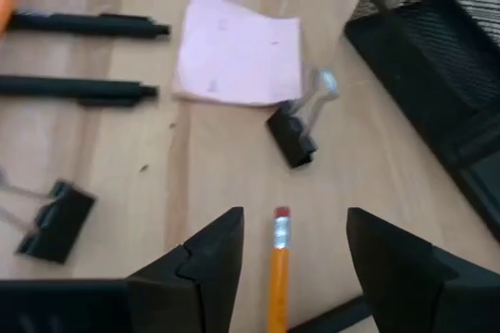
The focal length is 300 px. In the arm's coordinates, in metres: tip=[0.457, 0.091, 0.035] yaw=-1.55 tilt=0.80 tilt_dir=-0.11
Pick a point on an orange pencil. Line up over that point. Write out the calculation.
Orange pencil: pixel (279, 268)
Going straight down, the gripper lands at: (278, 238)
Error right in the image ≈ 0.001 m
Error up in the image ≈ -0.014 m
Image right, in the arm's axes = (cos(yaw), sin(yaw)) = (cos(-1.55), sin(-1.55)) = (0.021, -1.000)
Image up, in the arm's axes = (-sin(yaw), cos(yaw)) = (1.000, 0.021)
Move = error right × image right + error up × image up = 0.001 × (0.021, -1.000) + (-0.014) × (1.000, 0.021) = (-0.014, -0.001) m
Goal = tip + move = (0.457, 0.091) + (-0.014, -0.001) = (0.443, 0.090) m
Distance to move = √((-0.014)² + (-0.001)²) = 0.014 m
Lined up before the move (within 0.02 m)? 0.014 < 0.02, so yes
